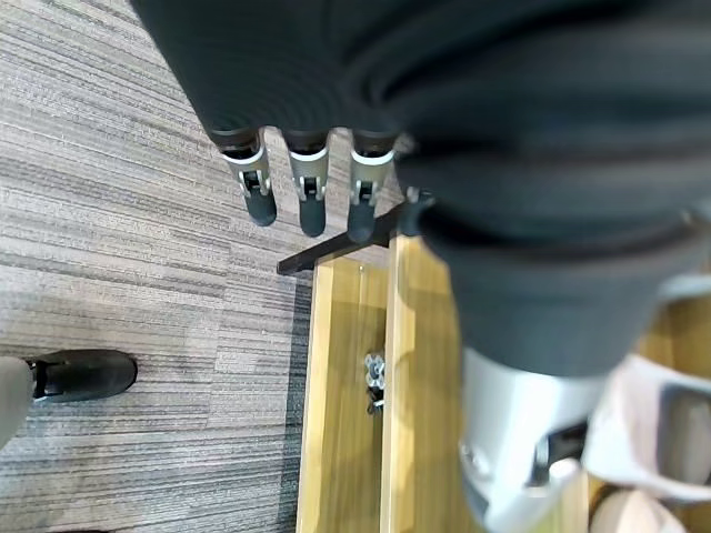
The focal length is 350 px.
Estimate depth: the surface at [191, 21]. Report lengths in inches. 1.8 inches
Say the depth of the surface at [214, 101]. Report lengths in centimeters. 7.1 centimeters
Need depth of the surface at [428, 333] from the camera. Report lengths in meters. 0.408 meters
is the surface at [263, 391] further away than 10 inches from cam yes
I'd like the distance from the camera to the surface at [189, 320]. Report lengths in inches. 20.8 inches
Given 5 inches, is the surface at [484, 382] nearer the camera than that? yes
